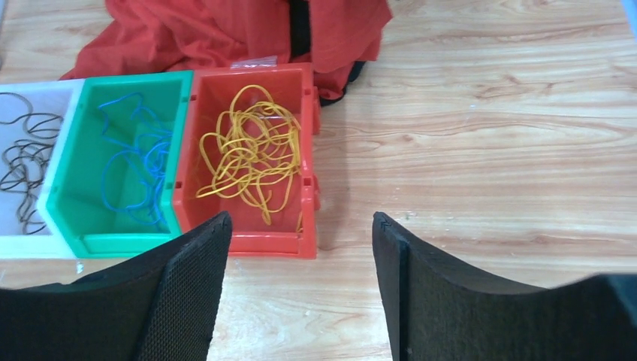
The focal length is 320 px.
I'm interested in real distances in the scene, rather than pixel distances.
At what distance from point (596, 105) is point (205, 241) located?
422 millimetres

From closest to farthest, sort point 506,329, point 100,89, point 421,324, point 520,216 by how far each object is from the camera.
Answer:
point 506,329 → point 421,324 → point 520,216 → point 100,89

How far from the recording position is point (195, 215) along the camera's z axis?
0.971 feet

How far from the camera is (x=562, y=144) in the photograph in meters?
0.33

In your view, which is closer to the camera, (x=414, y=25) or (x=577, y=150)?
(x=577, y=150)

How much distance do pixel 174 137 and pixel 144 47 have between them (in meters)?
0.17

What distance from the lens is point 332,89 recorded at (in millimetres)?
366

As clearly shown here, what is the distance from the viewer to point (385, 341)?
0.951 feet

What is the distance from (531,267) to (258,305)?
0.26m

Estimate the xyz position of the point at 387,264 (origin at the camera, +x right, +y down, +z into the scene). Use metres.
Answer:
(0.026, 0.031, 0.117)

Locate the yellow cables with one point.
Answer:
(252, 154)

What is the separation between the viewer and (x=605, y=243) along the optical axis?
29.6 centimetres

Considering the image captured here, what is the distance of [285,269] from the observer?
1.059 feet

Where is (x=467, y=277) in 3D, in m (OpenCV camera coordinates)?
(0.035, 0.023, 0.075)

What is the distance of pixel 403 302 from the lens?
9.9 centimetres

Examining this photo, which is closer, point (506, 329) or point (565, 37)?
point (506, 329)

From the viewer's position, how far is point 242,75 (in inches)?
12.46

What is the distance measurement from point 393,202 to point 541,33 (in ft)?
0.91
